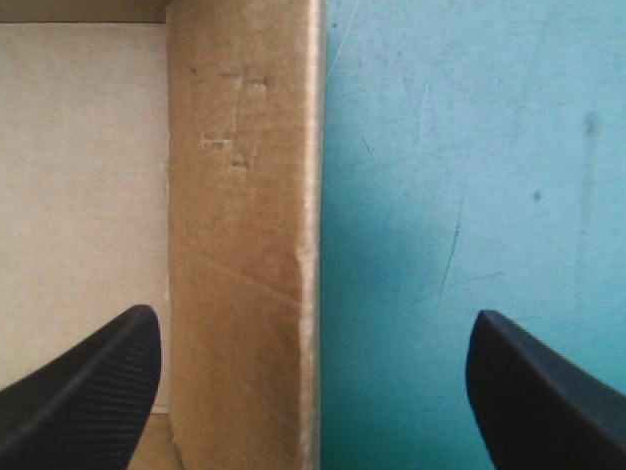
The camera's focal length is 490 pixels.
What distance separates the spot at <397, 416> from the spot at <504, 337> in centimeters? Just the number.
13.7
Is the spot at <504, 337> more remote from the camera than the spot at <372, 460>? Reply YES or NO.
NO
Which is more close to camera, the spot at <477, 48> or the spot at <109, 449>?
spot at <109, 449>
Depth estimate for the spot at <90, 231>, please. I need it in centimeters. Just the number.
22.5
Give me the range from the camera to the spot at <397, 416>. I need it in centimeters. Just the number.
22.8
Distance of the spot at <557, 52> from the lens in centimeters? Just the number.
20.9
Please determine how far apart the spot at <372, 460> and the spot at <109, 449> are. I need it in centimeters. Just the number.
16.0
